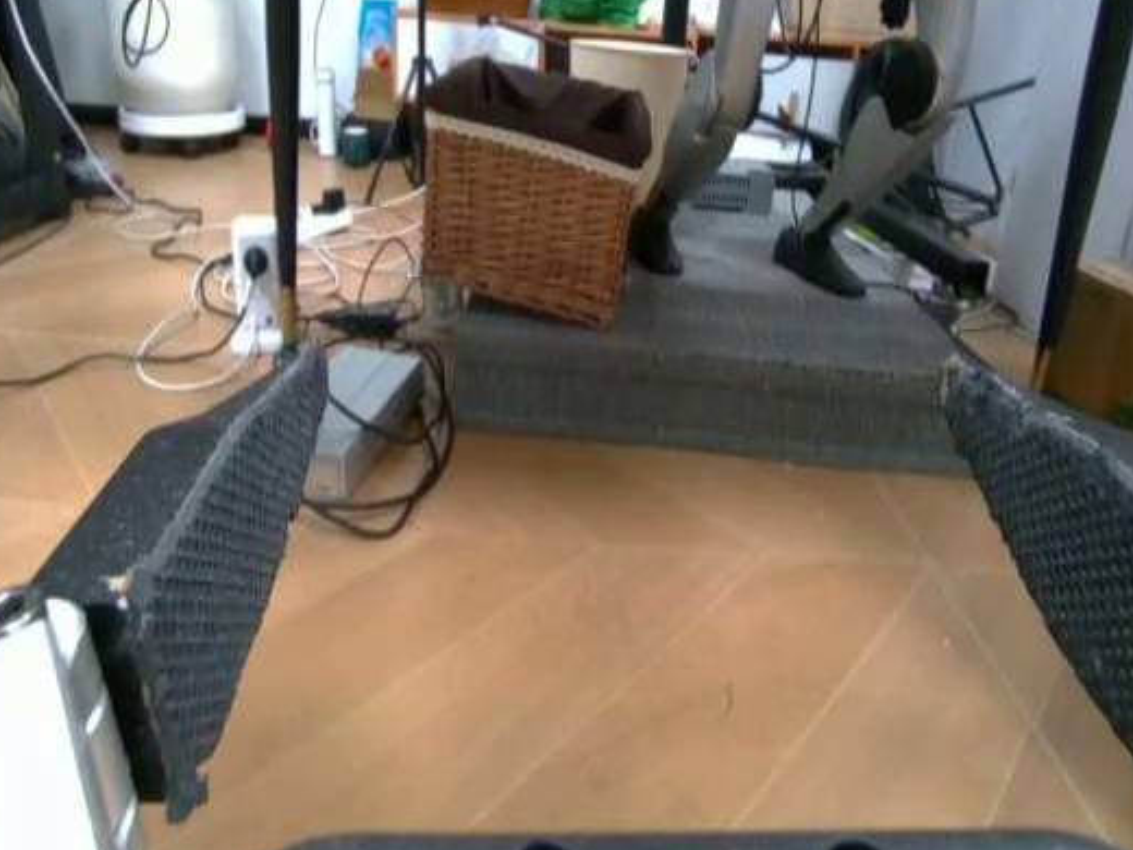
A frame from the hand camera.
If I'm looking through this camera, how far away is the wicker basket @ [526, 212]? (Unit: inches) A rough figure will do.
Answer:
The wicker basket @ [526, 212] sits about 39 inches away.
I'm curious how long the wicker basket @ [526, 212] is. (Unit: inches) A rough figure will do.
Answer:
11 inches.
